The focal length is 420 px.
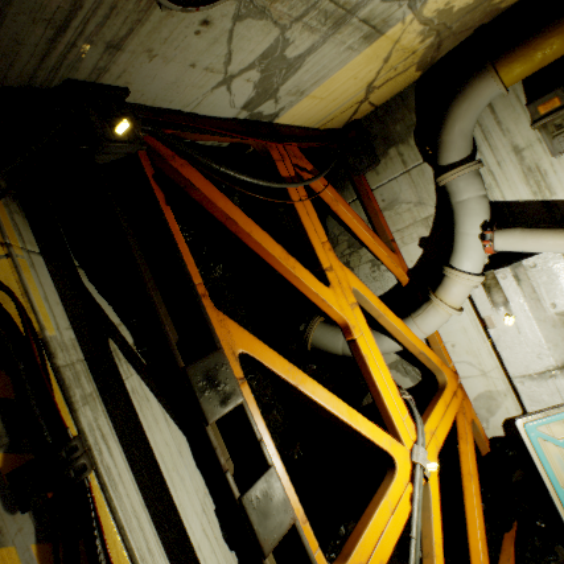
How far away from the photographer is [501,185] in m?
6.26

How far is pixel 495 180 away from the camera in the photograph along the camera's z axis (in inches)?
247

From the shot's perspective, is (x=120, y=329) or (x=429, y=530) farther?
(x=429, y=530)

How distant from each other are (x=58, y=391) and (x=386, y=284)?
6052 mm

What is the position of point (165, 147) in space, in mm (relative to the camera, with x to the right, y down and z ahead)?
(-1106, -1282, 3930)

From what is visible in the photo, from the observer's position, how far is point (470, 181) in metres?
5.89

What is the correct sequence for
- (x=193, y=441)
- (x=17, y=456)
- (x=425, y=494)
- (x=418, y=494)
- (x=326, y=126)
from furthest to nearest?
(x=326, y=126) > (x=425, y=494) > (x=418, y=494) > (x=193, y=441) > (x=17, y=456)

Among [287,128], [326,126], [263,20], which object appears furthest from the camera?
[326,126]

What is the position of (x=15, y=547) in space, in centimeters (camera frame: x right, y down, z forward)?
(-133, 132, 211)

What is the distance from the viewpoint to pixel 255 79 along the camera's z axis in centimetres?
433

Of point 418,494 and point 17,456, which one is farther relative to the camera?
point 418,494

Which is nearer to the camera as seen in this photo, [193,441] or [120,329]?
[193,441]

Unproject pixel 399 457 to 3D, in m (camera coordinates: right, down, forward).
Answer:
(1.36, 2.03, 5.03)

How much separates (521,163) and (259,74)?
407 centimetres

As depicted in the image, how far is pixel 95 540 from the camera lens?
230 cm

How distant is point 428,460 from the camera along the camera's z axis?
5.37 meters

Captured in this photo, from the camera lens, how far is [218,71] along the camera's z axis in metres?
3.89

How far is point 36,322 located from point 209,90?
9.18 ft

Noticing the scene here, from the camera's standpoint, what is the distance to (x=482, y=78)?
18.0 ft

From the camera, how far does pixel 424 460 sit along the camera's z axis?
5.18 meters

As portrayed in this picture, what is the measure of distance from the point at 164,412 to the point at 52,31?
3633mm

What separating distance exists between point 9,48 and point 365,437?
4679 millimetres

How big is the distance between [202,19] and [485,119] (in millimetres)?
4697
